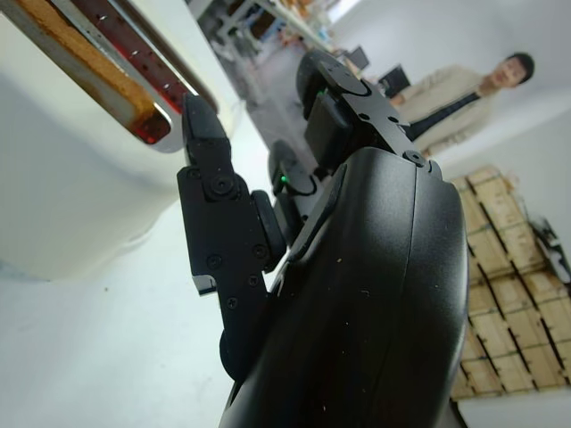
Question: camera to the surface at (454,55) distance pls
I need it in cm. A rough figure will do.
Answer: 286cm or so.

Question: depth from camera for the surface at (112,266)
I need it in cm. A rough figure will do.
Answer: Around 22cm.

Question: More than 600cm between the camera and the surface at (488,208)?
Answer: No

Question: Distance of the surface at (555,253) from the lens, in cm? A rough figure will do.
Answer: Close to 219cm.

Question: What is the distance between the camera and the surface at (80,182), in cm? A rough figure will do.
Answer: Around 12cm.

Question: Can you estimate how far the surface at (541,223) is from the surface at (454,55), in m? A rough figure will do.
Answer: approx 1.91m

